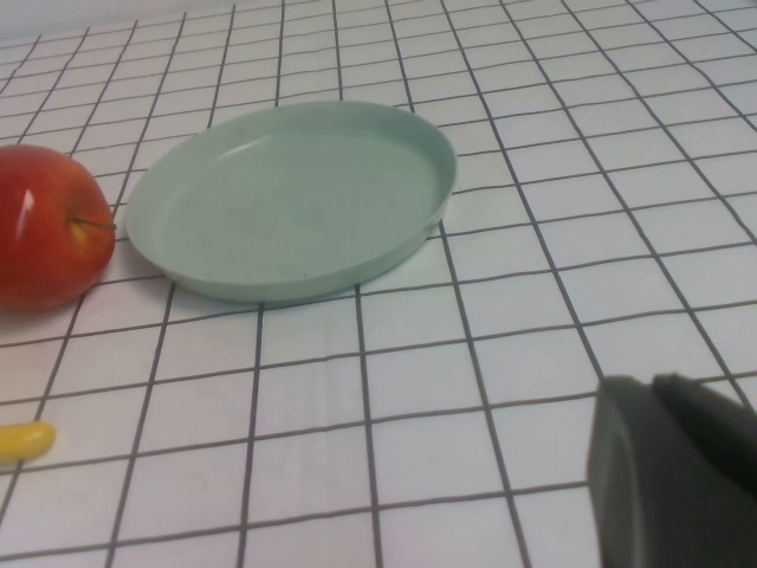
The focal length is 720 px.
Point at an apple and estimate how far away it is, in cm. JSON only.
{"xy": [56, 221], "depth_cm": 34.7}
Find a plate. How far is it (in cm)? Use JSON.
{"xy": [296, 201], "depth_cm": 42.8}
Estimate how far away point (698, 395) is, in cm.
10.6
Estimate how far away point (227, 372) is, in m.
0.335
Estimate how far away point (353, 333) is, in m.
0.345
